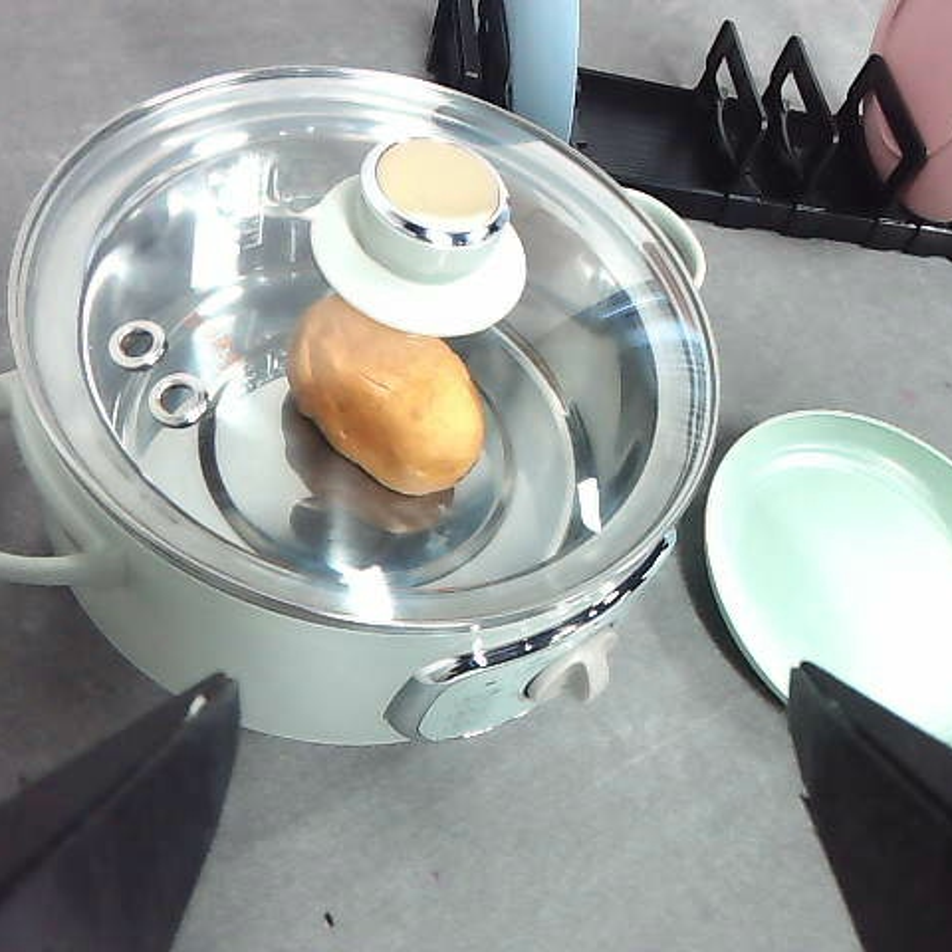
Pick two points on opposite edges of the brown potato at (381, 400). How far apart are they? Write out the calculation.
Physical size: about 8.4 cm
Opposite edges: (289, 362), (483, 443)
Apparent size = sqrt((483 - 289)^2 + (443 - 362)^2) = 210 px
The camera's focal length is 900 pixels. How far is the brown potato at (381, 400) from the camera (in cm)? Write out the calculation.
Distance from the camera = focal length * physical size / apparent size = 900 * 8.4 / 210 = 36.0 cm
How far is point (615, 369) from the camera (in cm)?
39.4
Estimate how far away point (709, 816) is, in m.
0.40
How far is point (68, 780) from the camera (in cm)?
9.4
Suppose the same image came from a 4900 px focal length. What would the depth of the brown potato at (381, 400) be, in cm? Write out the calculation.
Distance from the camera = focal length * physical size / apparent size = 4900 * 8.4 / 210 = 196.0 cm
